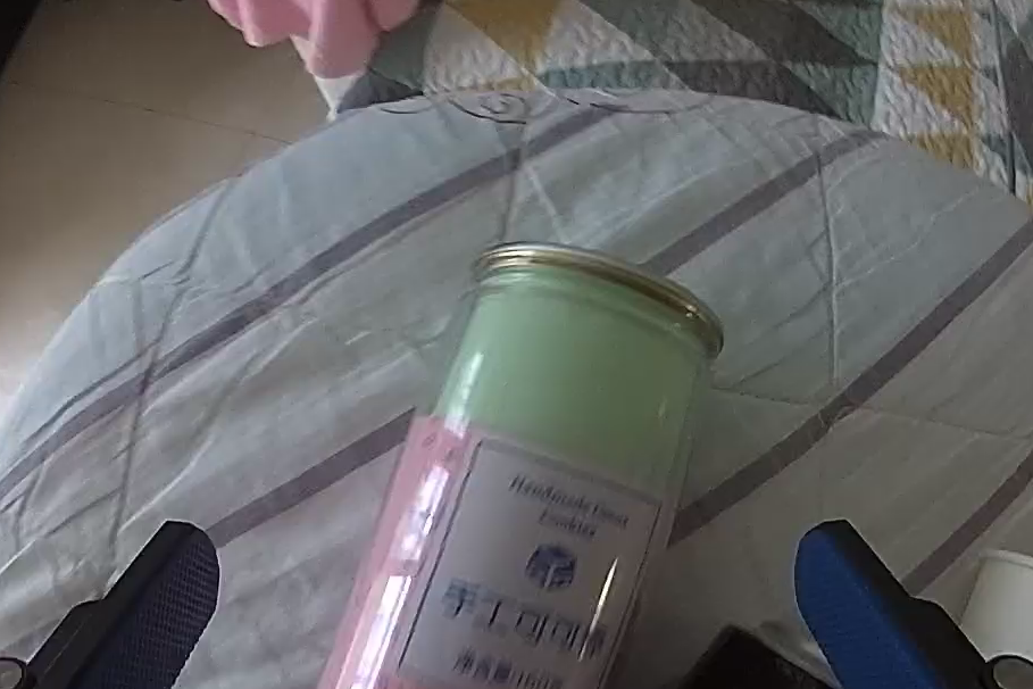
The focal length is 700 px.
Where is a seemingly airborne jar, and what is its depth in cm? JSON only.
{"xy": [518, 545], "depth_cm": 13.1}
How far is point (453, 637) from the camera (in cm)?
12.6
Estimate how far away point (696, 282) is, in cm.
20.8
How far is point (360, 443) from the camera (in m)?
0.201
